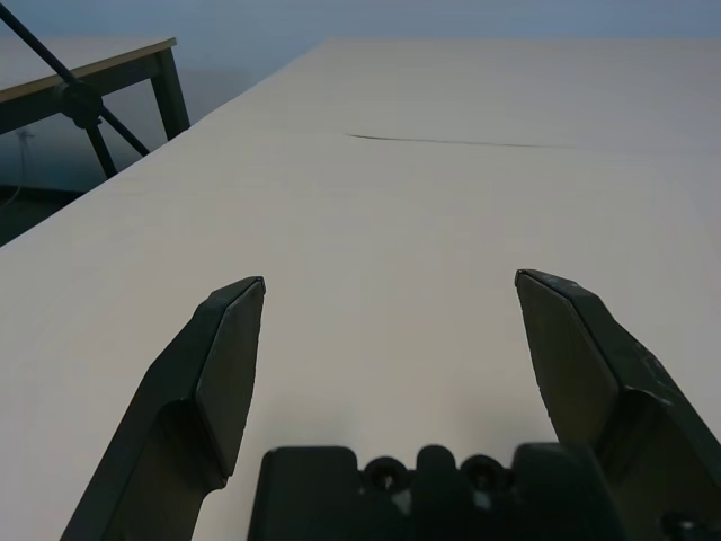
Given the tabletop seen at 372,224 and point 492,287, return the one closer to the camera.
point 492,287

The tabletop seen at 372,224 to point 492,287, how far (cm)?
9.6 cm

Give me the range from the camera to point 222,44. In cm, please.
112.0 cm

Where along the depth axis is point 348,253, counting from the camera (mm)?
273 mm

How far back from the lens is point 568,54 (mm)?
705 mm

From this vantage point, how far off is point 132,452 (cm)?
6.8 cm

